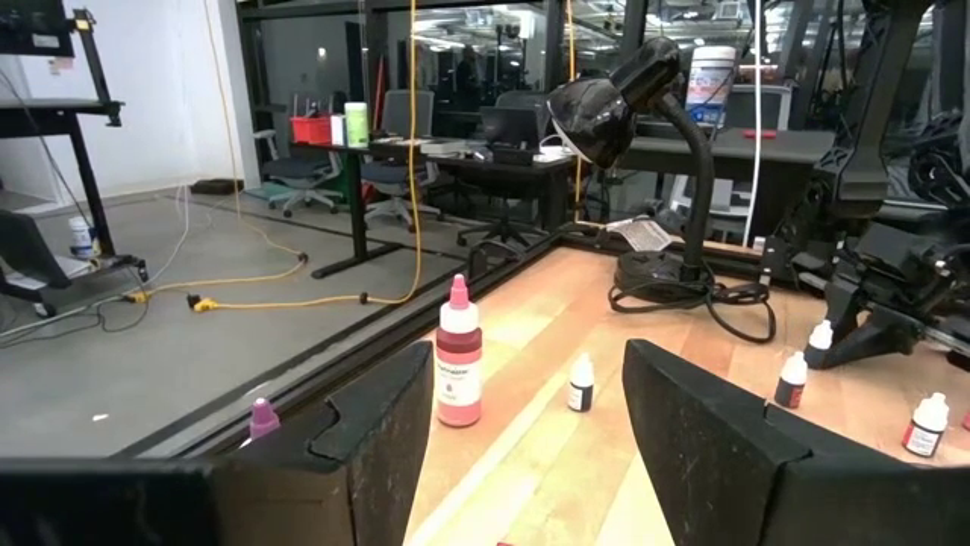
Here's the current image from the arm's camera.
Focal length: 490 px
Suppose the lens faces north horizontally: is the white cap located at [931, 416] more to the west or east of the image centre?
east
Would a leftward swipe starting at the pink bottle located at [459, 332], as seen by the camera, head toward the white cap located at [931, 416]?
no
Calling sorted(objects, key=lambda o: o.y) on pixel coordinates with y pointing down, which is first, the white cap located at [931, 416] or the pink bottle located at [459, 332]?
the pink bottle
